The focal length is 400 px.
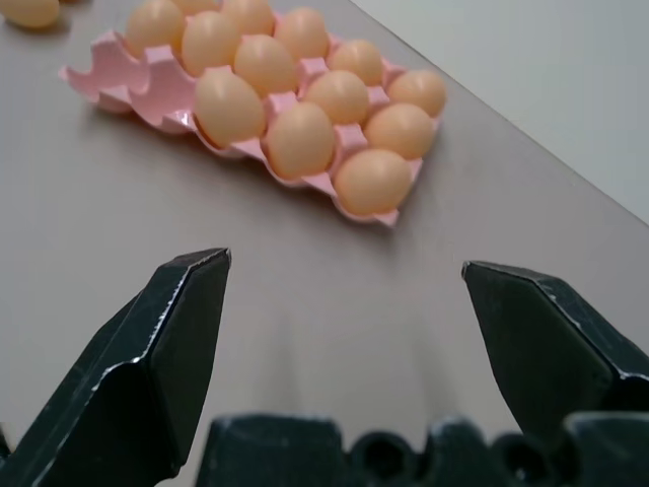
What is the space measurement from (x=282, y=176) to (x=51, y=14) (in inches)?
8.76

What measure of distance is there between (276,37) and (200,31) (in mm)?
60

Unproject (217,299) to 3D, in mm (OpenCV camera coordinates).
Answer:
(-24, 13, 94)

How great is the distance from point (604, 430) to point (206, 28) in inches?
11.29

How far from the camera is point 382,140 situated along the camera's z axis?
0.253 metres

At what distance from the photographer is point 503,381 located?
0.085 metres

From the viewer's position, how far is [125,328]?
62 mm

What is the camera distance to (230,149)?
0.236 meters

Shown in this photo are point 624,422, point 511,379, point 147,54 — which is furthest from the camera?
point 147,54

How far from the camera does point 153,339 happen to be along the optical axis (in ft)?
0.195

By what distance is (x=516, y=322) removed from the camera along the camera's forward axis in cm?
8.0

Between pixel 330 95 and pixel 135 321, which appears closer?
pixel 135 321

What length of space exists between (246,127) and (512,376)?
196 millimetres

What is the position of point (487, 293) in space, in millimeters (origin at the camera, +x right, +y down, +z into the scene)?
(39, 12, 93)

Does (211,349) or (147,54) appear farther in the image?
(147,54)

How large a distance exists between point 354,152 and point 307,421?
0.208 meters

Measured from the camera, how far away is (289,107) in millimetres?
251

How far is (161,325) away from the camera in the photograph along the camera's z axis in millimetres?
62

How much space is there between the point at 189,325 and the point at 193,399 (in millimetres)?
14

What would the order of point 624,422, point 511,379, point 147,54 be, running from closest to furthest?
point 624,422, point 511,379, point 147,54

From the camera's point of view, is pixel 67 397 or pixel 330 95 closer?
pixel 67 397

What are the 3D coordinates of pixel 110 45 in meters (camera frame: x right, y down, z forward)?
(-0.136, -0.129, 0.259)

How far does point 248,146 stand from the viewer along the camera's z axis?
0.765ft
